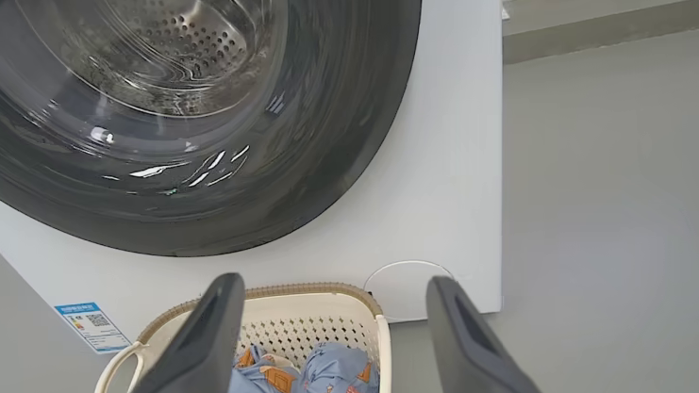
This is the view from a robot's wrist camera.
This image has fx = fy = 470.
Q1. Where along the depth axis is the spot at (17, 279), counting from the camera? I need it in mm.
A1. 876 millimeters

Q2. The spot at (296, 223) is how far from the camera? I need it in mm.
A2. 435 millimeters

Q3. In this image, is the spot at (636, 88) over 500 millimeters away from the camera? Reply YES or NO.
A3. YES

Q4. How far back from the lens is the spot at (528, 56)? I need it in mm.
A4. 1113 millimeters

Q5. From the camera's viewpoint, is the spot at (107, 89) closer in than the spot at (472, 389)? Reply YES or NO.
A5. NO

